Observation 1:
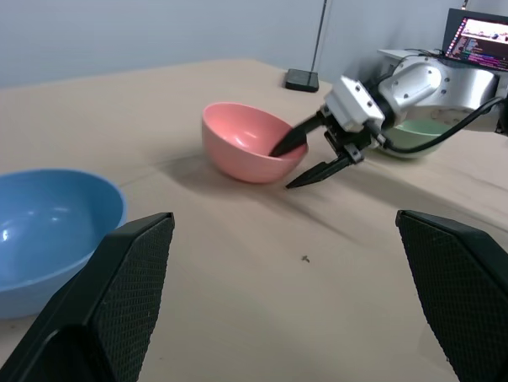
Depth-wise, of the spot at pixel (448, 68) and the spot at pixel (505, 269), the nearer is the spot at pixel (505, 269).
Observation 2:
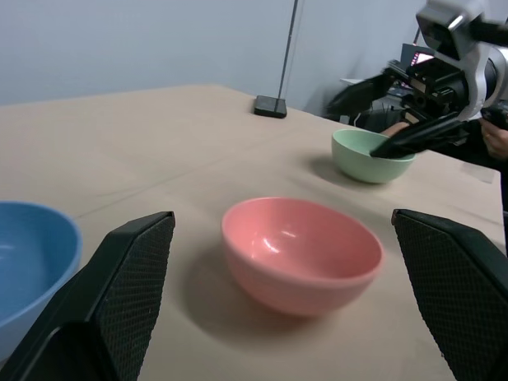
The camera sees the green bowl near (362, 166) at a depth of 47.0 cm.
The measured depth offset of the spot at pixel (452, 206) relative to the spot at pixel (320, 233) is 16.1 cm.
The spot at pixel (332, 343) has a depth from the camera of 23.5 cm.
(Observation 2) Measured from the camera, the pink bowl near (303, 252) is 30.7 cm away.
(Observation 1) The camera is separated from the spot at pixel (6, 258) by 25.6 cm.
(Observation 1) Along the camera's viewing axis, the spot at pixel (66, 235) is 27.9 cm out.
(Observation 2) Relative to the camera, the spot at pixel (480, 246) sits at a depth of 7.0 cm.
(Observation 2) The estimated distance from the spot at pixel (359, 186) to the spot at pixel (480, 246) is 42.5 cm.
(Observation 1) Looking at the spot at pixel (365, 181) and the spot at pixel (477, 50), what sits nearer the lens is the spot at pixel (365, 181).
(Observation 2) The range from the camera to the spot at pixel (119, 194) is 37.5 cm.
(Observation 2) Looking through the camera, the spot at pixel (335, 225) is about 30.1 cm away.
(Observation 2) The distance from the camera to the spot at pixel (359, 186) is 48.0 cm.
